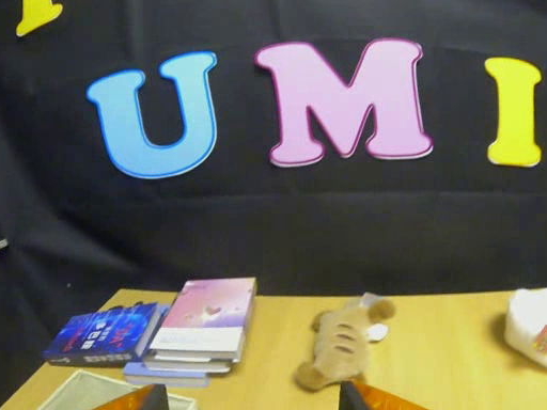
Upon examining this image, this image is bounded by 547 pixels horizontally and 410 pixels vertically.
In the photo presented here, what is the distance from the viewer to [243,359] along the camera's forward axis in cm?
60.2

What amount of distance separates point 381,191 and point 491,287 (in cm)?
44.2

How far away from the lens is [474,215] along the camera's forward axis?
739mm

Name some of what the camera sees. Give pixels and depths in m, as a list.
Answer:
- small tan plush toy (343,344): 0.526 m
- dark blue book (108,333): 0.611 m

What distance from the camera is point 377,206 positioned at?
0.770m

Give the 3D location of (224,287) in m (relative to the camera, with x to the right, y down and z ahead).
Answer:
(-0.103, 0.199, 0.716)

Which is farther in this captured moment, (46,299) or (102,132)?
(46,299)

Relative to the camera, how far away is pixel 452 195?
28.92 inches

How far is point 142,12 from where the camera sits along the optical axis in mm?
678

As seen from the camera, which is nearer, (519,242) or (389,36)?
(389,36)

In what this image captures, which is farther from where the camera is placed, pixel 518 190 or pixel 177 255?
pixel 177 255

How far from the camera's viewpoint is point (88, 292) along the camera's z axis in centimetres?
97.2

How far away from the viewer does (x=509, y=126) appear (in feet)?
2.166

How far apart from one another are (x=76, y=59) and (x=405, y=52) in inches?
30.69

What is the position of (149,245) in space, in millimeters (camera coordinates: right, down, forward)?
(-332, 117, 888)

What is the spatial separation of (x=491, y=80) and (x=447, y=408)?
753mm

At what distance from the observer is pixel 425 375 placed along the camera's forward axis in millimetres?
492

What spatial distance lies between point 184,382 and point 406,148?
0.695m
